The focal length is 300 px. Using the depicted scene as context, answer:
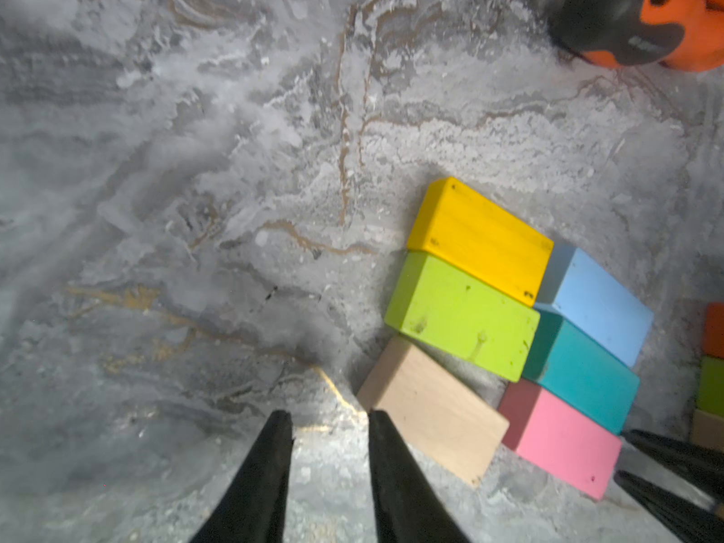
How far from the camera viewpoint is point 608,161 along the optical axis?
17.0 centimetres

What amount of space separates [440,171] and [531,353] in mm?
87

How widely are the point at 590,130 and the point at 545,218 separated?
51 mm

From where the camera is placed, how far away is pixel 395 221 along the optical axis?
12.7cm

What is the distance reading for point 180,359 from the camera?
0.329 feet

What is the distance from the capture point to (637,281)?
0.18m

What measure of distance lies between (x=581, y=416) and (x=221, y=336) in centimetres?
16.1

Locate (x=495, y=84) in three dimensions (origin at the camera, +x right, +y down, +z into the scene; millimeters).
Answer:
(59, -80, 141)

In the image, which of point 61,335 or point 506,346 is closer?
point 61,335

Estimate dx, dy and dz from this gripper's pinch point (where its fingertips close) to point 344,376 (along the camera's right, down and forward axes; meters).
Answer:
(0.002, -0.007, 0.026)

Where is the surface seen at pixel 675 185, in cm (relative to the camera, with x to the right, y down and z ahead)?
(17.7, -4.6, 19.0)

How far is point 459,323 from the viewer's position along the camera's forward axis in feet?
0.41

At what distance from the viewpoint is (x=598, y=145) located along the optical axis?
167mm

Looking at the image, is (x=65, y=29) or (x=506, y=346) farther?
(x=506, y=346)

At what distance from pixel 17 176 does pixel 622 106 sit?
263mm

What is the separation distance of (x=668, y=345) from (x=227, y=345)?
0.793 feet

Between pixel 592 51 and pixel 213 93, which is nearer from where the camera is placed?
pixel 213 93

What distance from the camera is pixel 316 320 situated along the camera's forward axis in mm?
117

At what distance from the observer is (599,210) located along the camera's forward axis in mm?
170

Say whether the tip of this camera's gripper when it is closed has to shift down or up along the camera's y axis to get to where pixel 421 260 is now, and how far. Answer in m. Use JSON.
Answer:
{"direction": "up", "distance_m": 0.050}

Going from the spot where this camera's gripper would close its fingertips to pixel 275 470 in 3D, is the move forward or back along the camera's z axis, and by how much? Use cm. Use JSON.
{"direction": "back", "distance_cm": 2.2}

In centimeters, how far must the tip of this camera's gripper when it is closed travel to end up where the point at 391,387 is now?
2.7

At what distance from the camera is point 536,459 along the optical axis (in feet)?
0.48

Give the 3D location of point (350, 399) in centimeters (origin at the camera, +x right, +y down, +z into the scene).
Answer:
(-0.5, 4.8, 12.5)

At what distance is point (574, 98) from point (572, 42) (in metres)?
0.03
